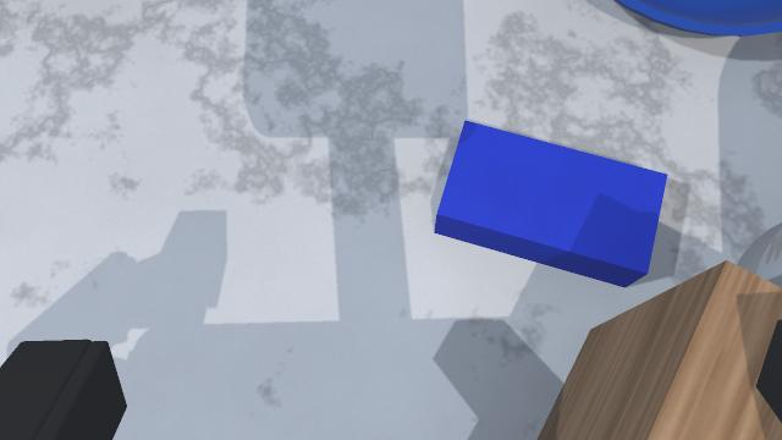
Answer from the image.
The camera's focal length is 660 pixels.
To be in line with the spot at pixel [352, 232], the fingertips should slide 16 millimetres left.
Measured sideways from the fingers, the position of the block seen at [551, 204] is 35 millimetres right.
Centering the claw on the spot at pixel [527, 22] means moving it 37 millimetres right and 15 millimetres up.
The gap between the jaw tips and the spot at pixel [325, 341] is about 89 millimetres.
